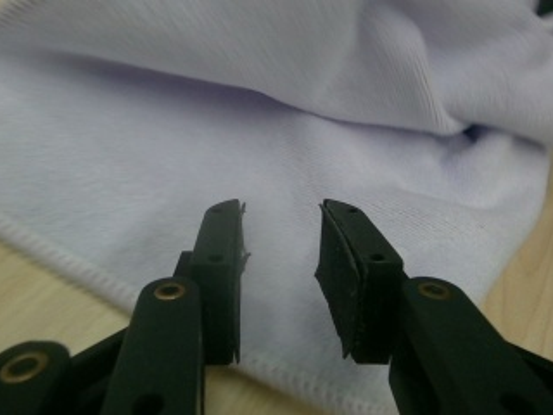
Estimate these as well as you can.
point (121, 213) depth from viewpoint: 0.12 metres
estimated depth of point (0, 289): 0.11 metres
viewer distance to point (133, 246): 0.11 metres
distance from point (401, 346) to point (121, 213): 0.09 metres
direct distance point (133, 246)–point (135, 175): 0.03 metres
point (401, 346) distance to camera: 0.07 metres
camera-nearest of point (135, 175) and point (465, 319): point (465, 319)
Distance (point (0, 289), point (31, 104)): 0.08 metres
